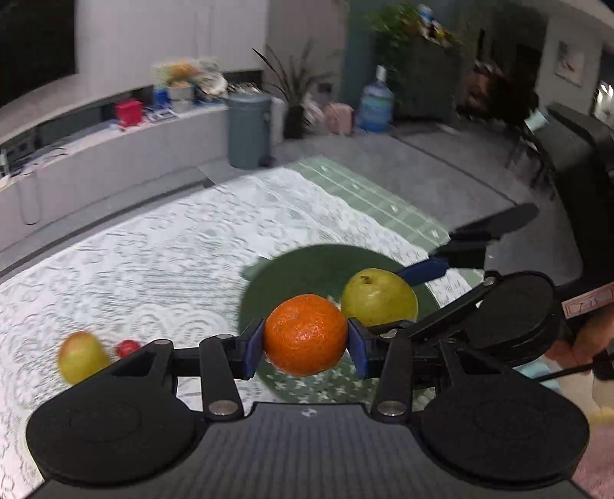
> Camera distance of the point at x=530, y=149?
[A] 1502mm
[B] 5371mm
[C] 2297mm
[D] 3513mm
C
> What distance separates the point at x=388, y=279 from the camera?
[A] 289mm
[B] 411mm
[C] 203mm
C
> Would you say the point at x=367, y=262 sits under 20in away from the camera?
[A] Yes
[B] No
A
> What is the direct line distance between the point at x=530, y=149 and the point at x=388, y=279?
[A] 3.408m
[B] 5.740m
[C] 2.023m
A
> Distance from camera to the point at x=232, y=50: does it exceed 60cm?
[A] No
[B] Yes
B
